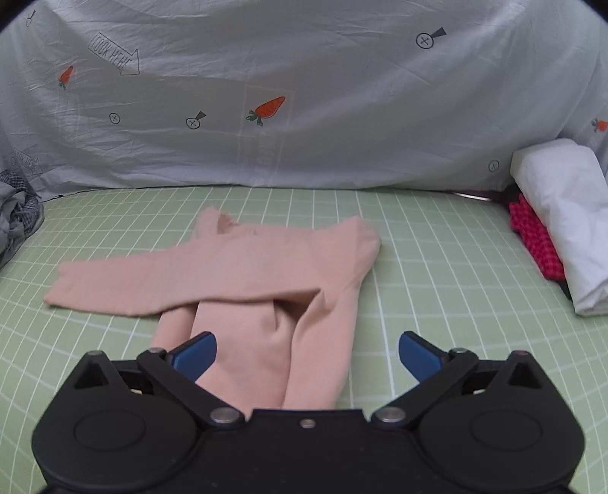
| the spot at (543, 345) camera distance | 0.26m |
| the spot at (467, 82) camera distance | 0.33m |
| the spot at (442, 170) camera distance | 0.46m |
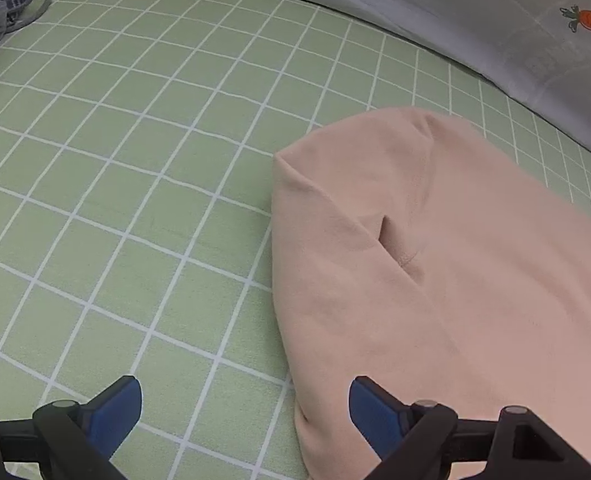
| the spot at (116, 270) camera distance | 0.22m |
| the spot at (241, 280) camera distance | 0.23m |
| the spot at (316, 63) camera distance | 0.35m |
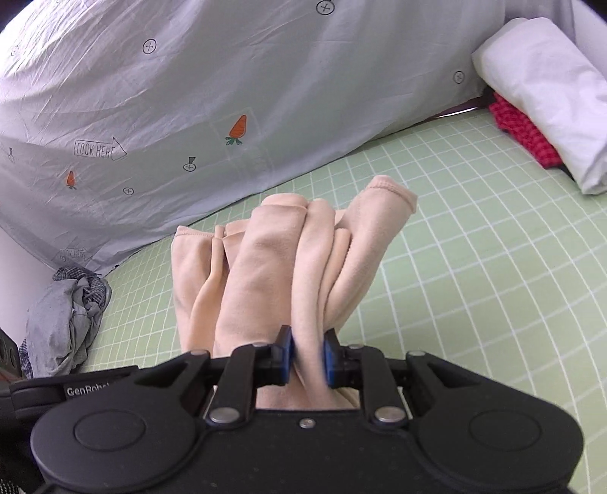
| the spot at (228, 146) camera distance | 0.50m |
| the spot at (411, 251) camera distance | 0.35m |
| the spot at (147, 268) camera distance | 0.63m |
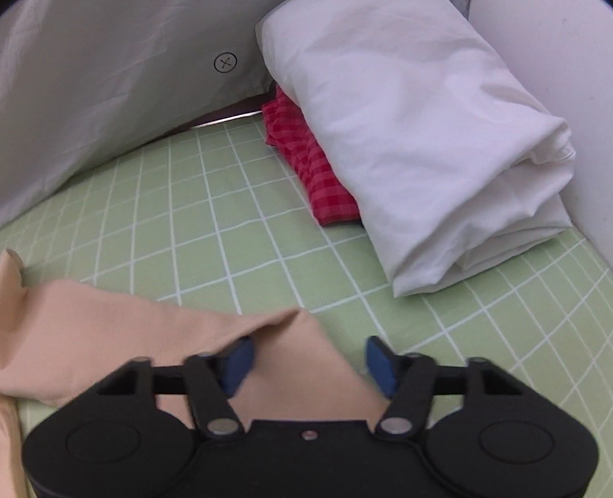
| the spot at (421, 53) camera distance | 0.20m |
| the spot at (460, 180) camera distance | 0.14m |
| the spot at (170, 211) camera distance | 0.25m |
